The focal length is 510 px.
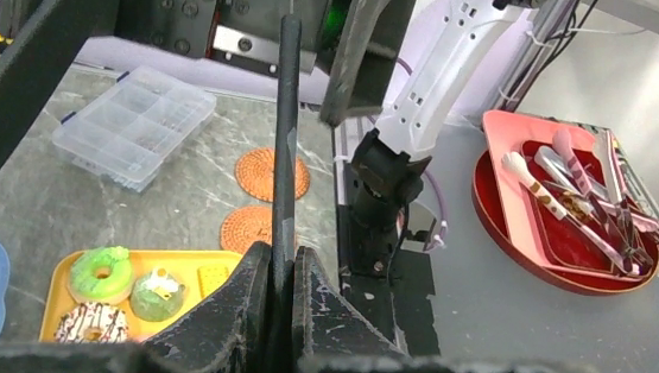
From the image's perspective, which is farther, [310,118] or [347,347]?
[310,118]

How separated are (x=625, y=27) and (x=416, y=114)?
19.45 inches

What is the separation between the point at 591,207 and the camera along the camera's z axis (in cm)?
78.1

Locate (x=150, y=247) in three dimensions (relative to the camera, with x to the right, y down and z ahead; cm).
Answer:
(-21.7, 7.4, 60.8)

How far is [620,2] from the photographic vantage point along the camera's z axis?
0.781m

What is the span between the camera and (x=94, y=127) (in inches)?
26.29

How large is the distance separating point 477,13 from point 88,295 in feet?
1.565

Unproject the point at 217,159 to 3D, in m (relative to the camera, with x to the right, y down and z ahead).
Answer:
(-0.162, -0.039, 0.737)

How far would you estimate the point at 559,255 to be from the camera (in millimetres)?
739

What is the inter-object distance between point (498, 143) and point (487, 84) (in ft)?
0.413

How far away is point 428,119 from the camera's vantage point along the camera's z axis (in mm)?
560

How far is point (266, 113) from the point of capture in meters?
0.834

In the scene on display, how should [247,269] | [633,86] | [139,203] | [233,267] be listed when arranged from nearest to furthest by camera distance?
[247,269]
[233,267]
[139,203]
[633,86]

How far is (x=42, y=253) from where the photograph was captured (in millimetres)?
566

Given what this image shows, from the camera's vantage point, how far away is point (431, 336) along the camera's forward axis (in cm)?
61.3

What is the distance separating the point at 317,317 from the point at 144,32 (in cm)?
15.0

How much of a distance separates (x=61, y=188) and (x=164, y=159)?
13.3cm

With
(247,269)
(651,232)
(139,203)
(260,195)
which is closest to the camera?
(247,269)

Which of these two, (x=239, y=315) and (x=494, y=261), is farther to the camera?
(x=494, y=261)

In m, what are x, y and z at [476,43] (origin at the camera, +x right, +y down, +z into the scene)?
(0.143, -0.139, 0.506)

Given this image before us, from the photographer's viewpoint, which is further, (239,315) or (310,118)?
(310,118)

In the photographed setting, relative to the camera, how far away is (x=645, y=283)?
0.730 metres

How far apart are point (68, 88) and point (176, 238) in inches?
12.89
